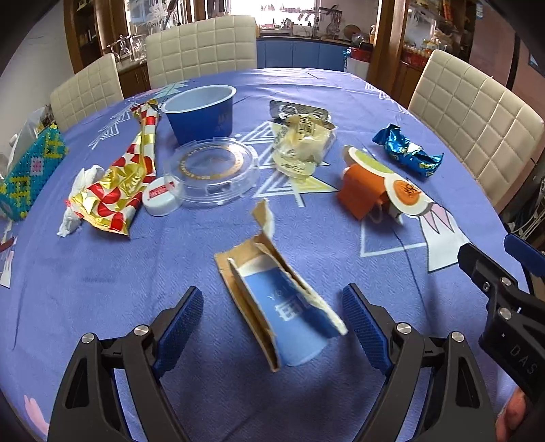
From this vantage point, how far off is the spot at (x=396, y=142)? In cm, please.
Around 18.3 cm.
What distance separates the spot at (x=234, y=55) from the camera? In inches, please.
Estimated at 19.6 in.
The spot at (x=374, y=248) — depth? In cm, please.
Its depth is about 13.8 cm.
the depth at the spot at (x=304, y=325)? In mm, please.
Estimated at 104 mm.
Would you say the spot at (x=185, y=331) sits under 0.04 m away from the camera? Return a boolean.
false
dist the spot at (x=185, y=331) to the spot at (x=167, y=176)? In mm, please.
Estimated: 135 mm.
